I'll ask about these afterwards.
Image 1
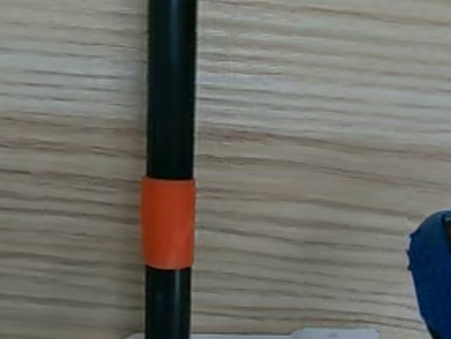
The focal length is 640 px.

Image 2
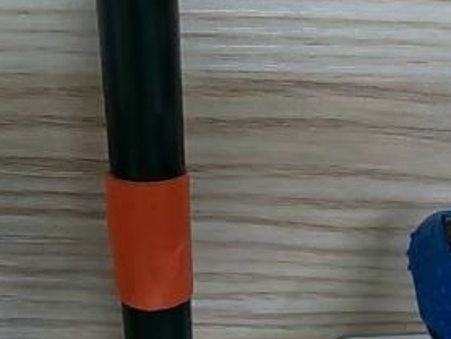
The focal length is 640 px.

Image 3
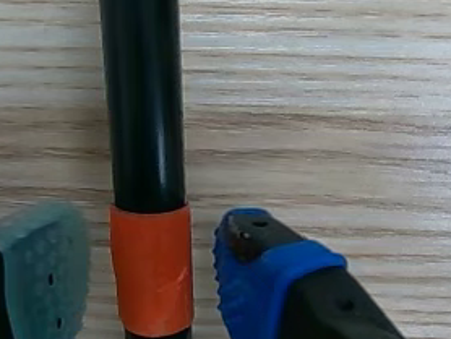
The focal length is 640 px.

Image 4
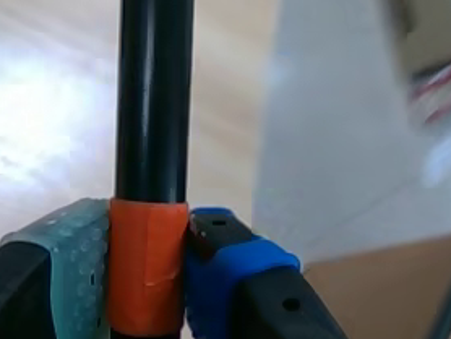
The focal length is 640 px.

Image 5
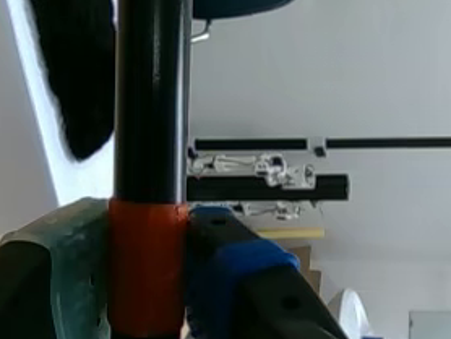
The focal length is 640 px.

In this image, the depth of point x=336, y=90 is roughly 193 cm.
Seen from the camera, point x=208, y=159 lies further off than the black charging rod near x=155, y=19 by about 189 cm.
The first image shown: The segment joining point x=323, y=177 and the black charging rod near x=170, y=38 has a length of 6 cm.
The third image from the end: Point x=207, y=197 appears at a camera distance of 13 cm.
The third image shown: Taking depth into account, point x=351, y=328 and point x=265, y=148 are 6 cm apart.
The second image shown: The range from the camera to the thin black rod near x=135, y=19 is 9 cm.
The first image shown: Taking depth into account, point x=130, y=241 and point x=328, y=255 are 6 cm apart.
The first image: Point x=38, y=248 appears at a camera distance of 18 cm.
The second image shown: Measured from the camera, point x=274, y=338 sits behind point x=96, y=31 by 3 cm.
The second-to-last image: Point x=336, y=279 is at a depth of 91 cm.
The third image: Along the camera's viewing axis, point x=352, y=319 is 8 cm out.
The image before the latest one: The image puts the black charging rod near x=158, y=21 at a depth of 11 cm.
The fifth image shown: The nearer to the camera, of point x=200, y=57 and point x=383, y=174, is point x=200, y=57.
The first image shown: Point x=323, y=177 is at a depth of 19 cm.
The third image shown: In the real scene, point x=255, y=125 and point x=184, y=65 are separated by 2 cm, point to point.
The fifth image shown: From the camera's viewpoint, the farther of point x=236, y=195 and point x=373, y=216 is point x=373, y=216.
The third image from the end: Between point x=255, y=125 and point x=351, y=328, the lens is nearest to point x=351, y=328.
